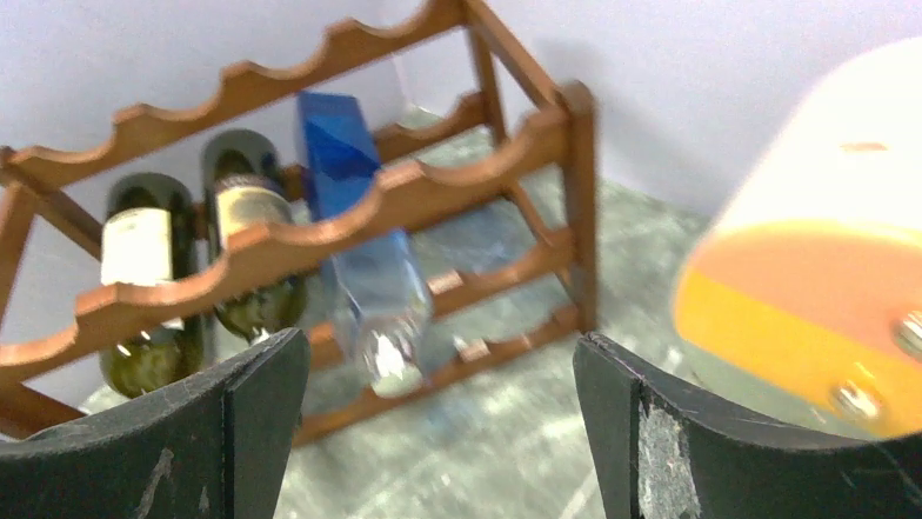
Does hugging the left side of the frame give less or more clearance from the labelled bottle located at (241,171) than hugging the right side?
less

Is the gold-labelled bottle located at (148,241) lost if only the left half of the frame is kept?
no

